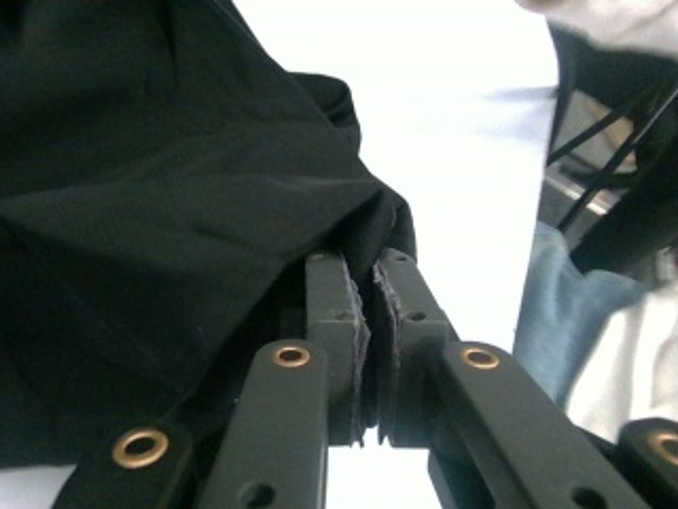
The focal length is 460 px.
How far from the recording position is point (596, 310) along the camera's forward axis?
357 mm

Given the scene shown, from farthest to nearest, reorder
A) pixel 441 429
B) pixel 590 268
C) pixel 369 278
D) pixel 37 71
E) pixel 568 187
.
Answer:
pixel 568 187, pixel 590 268, pixel 37 71, pixel 369 278, pixel 441 429

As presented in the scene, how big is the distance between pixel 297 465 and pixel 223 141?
0.17m

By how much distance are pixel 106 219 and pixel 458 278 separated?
159mm

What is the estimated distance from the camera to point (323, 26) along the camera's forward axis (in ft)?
0.91

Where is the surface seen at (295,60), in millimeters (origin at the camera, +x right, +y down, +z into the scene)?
(-25, -109, 256)

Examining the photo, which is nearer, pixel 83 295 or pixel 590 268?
pixel 83 295

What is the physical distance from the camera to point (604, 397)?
0.31 metres

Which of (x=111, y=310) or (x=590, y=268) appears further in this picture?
(x=590, y=268)

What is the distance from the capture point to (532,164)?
0.28m

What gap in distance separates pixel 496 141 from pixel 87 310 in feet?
0.79

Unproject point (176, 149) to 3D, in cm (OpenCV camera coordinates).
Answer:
(-7.0, -4.5, 19.5)

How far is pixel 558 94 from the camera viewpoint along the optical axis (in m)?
0.33

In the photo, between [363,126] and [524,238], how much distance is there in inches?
4.20

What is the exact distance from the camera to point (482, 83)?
30.6 centimetres

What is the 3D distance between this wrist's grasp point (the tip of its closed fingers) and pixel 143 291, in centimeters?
7.2

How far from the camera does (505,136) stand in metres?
0.29

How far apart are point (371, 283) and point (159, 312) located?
7.3cm

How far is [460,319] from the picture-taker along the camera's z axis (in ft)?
0.71

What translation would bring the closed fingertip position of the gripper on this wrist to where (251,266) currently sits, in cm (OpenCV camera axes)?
(-3.1, -0.4, 2.5)

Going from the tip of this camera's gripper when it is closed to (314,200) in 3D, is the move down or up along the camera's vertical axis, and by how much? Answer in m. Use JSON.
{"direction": "up", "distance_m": 0.025}

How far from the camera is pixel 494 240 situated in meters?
0.25

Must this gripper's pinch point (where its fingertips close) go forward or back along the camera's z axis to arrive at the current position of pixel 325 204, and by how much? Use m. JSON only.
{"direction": "forward", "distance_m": 0.031}

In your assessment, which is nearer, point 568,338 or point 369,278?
point 369,278

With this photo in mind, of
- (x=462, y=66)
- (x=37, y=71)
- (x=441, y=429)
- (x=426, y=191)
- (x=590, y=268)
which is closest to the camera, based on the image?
(x=441, y=429)

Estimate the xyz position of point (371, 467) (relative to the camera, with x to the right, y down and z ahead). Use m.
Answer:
(0.012, 0.077, 0.166)

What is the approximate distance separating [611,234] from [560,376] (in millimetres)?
240
